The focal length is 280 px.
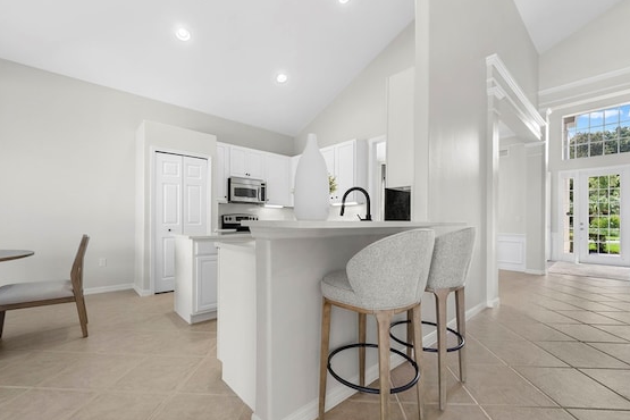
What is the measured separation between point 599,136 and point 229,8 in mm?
7839

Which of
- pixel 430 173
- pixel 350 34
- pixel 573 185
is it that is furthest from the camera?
pixel 573 185

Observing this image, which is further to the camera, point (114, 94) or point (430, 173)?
point (114, 94)

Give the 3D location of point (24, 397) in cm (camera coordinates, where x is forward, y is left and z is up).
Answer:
(154, 162, -105)

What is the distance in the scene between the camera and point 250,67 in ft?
14.2

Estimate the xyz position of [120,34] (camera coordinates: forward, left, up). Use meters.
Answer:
(3.40, 2.27, 2.04)

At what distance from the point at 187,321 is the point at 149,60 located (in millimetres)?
3331

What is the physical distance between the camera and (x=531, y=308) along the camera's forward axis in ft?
10.3

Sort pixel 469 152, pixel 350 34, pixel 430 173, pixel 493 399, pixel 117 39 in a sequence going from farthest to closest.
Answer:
pixel 350 34 → pixel 117 39 → pixel 469 152 → pixel 430 173 → pixel 493 399

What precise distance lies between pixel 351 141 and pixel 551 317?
341 centimetres

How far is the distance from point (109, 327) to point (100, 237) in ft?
5.77

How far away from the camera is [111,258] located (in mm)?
3915

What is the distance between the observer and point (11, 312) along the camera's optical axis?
9.55 feet

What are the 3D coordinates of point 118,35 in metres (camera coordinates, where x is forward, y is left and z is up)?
(3.41, 2.30, 2.03)

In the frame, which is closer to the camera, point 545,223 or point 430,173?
point 430,173

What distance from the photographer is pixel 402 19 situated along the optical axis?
4.37 m

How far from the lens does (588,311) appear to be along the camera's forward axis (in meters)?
3.01

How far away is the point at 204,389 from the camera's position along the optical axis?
162 cm

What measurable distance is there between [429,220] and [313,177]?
4.49 ft

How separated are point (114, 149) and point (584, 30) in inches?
291

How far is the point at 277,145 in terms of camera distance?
5.85 m

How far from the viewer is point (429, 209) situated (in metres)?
2.22

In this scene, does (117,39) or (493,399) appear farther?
(117,39)
